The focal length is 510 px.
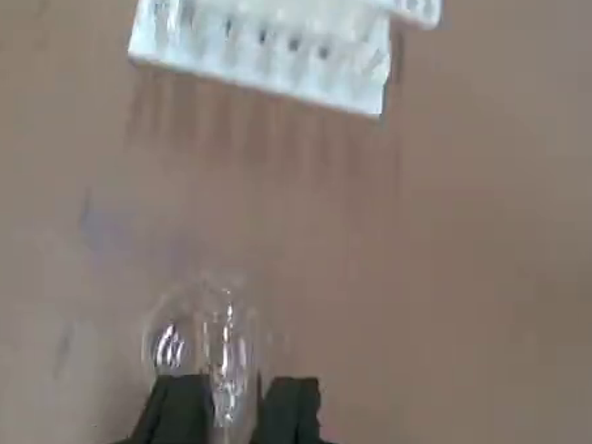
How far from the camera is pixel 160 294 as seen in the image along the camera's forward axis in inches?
13.95

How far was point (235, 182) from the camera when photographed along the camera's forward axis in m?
0.398

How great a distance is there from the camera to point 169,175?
38.3 centimetres

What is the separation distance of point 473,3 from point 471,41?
0.049 meters

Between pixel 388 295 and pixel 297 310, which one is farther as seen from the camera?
pixel 388 295

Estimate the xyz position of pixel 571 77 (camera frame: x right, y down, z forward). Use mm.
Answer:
(287, -150, 548)

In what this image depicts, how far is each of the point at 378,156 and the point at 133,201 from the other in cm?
21.0

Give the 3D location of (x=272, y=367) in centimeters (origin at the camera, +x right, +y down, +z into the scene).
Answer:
(-1.7, 10.6, 36.2)

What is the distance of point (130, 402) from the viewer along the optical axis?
326 mm

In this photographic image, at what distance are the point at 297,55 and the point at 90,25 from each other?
171mm

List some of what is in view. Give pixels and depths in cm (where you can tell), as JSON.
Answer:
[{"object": "rack", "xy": [284, 7], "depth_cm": 39.8}, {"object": "test tube", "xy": [224, 358]}]

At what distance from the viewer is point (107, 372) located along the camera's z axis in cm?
32.8

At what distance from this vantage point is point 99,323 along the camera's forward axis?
33.6cm

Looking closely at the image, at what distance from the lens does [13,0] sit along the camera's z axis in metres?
0.389

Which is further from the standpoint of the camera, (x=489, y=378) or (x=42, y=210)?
(x=489, y=378)

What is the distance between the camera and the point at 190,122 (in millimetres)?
402

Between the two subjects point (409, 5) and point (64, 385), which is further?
point (409, 5)

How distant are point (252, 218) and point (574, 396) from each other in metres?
0.310
